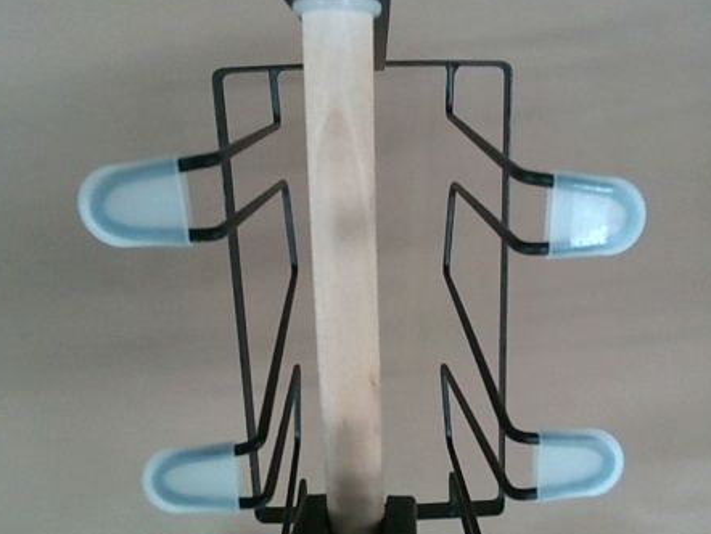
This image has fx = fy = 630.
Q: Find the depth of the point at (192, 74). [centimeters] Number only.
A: 43.1
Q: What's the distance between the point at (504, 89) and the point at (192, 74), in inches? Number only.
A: 8.3
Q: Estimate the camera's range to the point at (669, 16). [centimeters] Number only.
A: 39.6
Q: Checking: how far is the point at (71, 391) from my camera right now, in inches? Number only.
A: 22.3
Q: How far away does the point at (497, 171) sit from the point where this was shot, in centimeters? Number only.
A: 45.1
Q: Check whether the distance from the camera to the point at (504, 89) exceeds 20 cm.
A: Yes.
